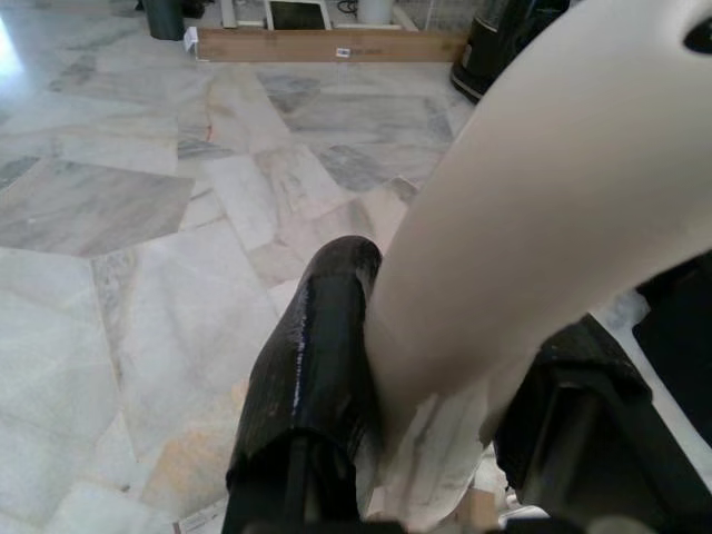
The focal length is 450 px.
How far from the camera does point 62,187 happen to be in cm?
109.4

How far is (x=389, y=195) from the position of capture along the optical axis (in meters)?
1.229

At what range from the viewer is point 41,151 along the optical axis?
117.1 cm

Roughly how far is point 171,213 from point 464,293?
44.09 inches

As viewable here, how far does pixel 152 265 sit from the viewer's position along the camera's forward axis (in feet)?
3.188

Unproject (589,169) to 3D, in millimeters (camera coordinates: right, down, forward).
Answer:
(29, -12, 57)

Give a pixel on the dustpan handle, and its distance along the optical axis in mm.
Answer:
[524, 245], 65 mm

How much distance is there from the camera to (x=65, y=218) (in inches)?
40.47

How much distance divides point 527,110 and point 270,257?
0.994 meters

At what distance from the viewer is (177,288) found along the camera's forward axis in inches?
37.06

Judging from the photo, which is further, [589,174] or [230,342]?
[230,342]

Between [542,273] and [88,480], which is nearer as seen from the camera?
[542,273]

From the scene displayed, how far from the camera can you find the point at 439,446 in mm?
72

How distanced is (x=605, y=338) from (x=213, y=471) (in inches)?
30.18

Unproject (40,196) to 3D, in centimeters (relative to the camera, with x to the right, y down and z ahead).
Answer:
(-75.9, -15.5, 106.6)

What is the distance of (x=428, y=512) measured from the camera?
0.087m

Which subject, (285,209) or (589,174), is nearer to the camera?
(589,174)

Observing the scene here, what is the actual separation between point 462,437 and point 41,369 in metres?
0.947
